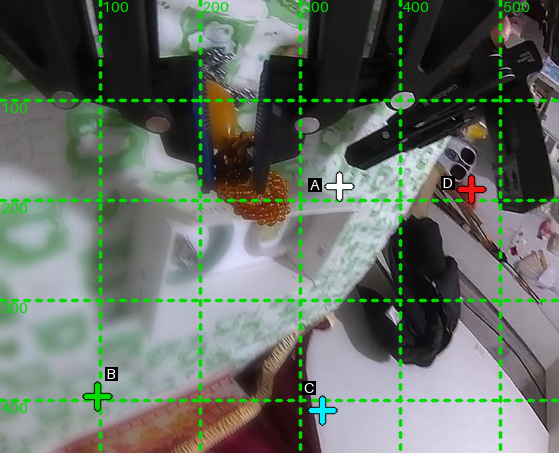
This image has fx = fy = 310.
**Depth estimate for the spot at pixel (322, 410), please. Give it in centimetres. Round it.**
80 centimeters from the camera.

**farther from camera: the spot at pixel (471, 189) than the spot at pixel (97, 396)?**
yes

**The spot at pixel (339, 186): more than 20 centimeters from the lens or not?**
yes

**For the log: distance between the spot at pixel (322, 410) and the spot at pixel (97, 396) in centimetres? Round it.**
About 73 centimeters, straight-line.

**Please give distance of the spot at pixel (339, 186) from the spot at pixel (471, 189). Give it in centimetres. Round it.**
About 268 centimeters apart.

